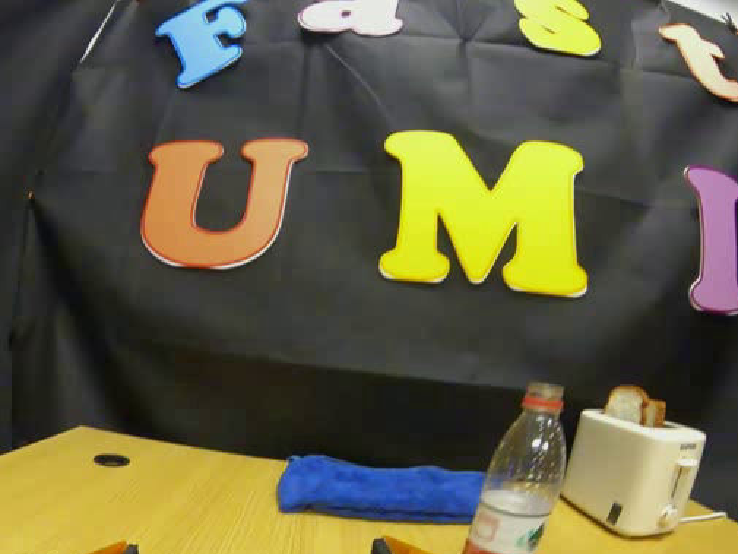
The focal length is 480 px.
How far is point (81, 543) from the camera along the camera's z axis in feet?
0.942

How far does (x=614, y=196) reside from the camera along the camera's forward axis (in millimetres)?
746

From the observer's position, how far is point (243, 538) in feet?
1.254

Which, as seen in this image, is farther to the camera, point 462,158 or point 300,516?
point 462,158

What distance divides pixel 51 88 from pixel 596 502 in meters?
1.402

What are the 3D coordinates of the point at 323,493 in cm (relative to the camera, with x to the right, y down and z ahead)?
(-4.6, 29.6, 50.4)

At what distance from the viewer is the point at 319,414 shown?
2.292ft

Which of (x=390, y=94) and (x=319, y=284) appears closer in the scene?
(x=319, y=284)

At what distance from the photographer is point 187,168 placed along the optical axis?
2.771ft

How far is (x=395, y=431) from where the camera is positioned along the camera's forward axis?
27.17 inches

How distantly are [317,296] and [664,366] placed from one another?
0.622 meters

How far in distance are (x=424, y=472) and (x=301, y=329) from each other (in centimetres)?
31.9

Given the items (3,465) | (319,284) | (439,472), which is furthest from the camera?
(319,284)

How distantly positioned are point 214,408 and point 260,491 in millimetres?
230

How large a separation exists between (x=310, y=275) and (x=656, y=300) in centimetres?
60.7

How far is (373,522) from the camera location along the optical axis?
1.568 feet

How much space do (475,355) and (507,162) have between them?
0.383 metres

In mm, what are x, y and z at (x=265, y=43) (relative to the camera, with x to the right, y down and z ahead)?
(-196, -623, 926)

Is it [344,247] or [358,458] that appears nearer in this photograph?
[358,458]

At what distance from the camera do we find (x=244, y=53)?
3.033ft

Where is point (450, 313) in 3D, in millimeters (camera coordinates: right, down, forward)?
(132, 62, 730)

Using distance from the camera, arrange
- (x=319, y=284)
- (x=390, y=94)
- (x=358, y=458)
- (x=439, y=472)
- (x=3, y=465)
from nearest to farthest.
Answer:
(x=3, y=465)
(x=439, y=472)
(x=358, y=458)
(x=319, y=284)
(x=390, y=94)

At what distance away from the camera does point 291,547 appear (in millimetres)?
380
